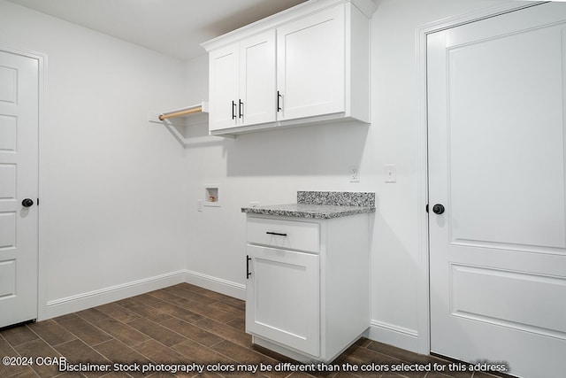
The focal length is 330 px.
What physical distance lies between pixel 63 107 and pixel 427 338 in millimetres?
3339

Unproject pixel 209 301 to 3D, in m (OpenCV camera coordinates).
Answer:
(-0.70, 1.07, 3.11)

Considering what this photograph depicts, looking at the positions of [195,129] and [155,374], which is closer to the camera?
[155,374]

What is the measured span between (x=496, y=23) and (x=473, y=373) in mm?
2026

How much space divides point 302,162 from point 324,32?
99 centimetres

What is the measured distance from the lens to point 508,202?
72.9 inches

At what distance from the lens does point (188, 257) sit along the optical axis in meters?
3.70

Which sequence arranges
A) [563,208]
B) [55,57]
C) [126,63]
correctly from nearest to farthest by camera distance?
1. [563,208]
2. [55,57]
3. [126,63]

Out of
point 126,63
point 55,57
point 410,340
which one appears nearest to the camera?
point 410,340

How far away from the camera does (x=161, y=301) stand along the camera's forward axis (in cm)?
310

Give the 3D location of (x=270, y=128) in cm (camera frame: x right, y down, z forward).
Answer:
(-10, -48, 261)

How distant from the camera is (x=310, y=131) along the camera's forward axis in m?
2.64

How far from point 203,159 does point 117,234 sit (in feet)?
3.71

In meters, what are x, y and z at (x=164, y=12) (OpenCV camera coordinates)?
(-0.97, -1.44, 2.66)

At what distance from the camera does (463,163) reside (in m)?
1.98

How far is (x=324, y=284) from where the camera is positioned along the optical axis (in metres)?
1.84

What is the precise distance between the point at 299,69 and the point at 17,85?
7.21ft

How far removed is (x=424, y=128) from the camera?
210 centimetres

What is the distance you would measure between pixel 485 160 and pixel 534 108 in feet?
1.17

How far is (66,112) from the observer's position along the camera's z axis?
9.22ft

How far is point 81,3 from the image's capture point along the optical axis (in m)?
2.53
